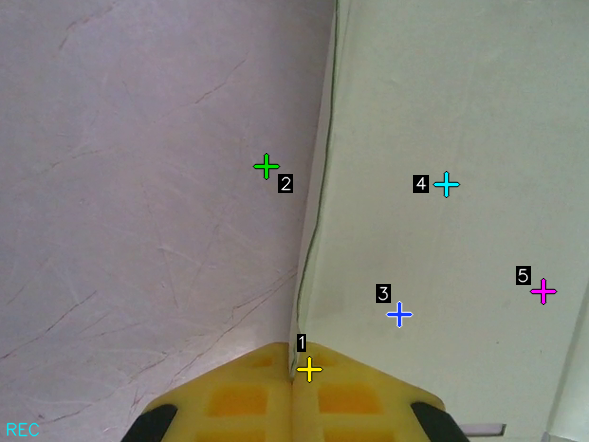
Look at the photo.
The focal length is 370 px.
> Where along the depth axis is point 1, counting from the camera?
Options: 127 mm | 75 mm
75 mm
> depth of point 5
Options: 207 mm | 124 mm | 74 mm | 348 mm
124 mm
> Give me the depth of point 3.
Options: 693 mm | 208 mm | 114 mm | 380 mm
114 mm
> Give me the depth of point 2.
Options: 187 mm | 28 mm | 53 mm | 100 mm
100 mm
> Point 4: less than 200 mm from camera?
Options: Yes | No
Yes
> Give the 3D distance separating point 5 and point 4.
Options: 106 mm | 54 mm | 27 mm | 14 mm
54 mm
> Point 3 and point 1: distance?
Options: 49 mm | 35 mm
49 mm
